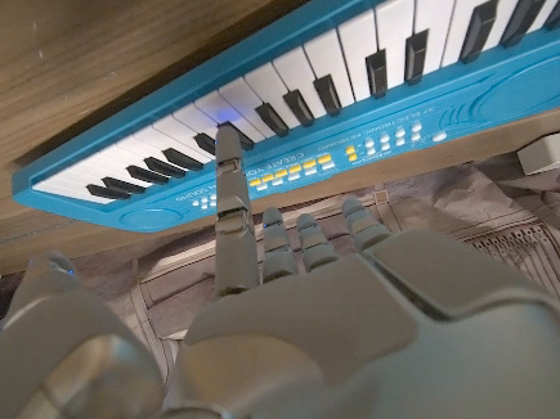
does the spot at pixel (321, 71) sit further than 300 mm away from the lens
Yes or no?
no

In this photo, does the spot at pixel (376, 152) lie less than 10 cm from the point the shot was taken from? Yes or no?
no

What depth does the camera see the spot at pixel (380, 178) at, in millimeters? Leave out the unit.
560

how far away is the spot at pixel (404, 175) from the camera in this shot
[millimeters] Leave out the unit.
573

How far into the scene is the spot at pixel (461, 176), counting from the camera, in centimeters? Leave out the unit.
58.7

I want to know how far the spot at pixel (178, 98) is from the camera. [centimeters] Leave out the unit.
16.6

